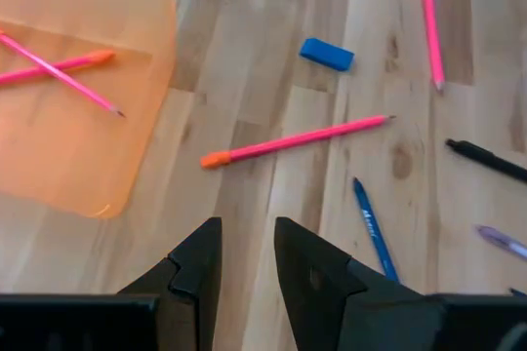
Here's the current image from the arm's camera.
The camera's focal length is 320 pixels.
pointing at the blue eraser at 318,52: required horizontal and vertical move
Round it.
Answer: 0.08 m to the right, then 0.07 m up
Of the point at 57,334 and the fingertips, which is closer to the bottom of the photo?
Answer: the point at 57,334
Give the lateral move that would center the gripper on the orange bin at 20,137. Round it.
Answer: 0.19 m to the left
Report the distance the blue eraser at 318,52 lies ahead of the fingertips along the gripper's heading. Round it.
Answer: 0.23 m
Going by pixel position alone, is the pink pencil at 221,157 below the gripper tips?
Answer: no
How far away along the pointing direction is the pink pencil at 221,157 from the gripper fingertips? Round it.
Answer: 0.16 m
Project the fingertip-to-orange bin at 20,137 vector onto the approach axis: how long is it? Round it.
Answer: 0.17 m
